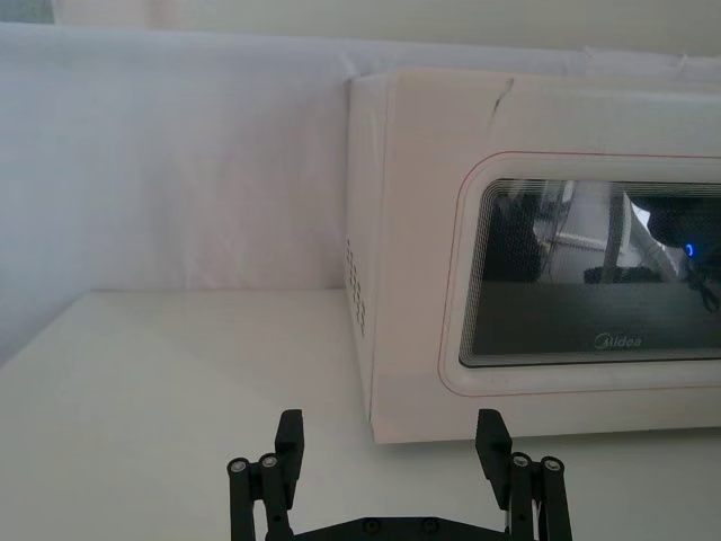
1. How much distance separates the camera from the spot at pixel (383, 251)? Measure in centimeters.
25.9 centimeters
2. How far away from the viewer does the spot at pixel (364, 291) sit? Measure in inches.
13.8 inches
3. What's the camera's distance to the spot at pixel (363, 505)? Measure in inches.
11.7 inches
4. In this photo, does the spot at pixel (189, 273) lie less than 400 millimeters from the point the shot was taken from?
no
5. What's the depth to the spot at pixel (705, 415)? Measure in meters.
0.331 meters
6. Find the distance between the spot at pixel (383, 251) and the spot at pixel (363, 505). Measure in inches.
6.8 inches
